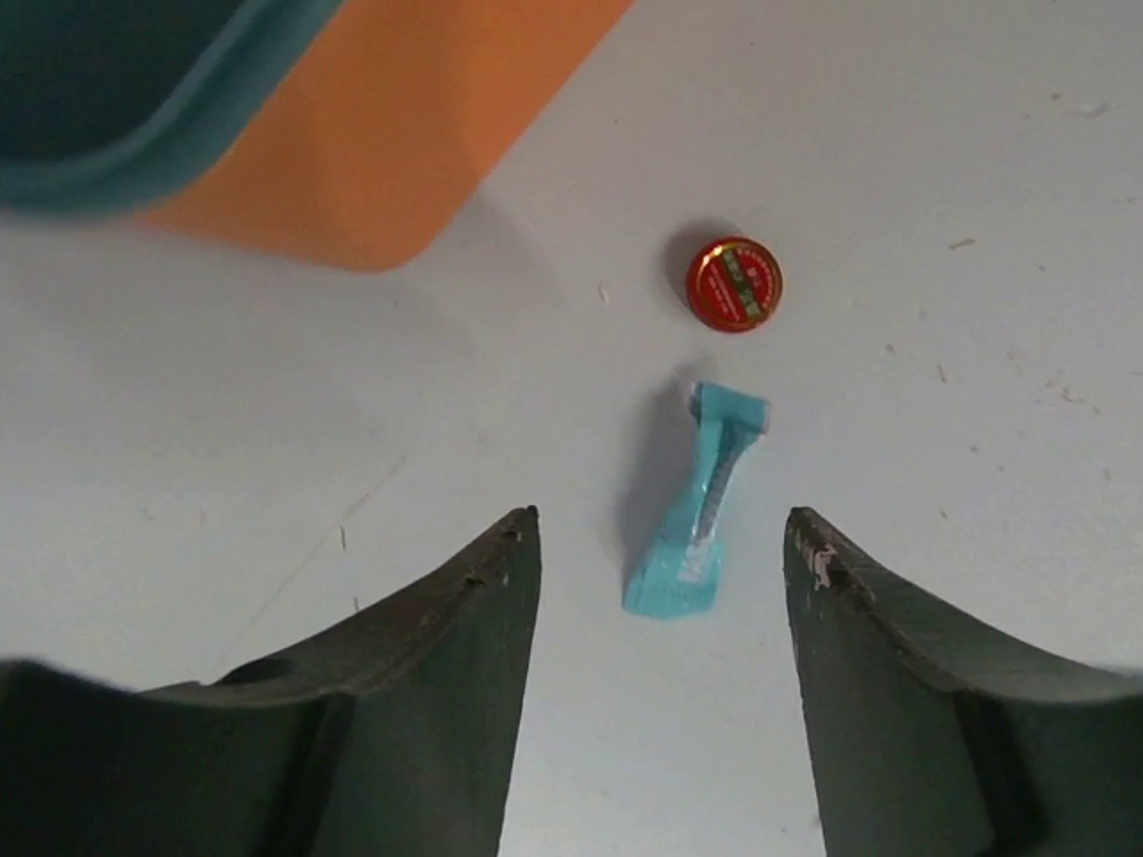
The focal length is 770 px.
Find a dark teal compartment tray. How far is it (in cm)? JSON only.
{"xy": [81, 99], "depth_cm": 9.9}
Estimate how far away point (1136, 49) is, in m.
0.219
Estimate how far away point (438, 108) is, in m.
0.137
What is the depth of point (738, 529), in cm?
22.3
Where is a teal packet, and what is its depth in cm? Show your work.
Position in the image: (675, 581)
Endpoints: (662, 619), (737, 392)
Size in pixels = √((737 - 662)² + (619 - 392)²) = 239 px
Real size ≈ 6.9 cm
Distance from the camera = focal length × real size / size in pixels = 770 × 6.9 / 239 = 22.2 cm
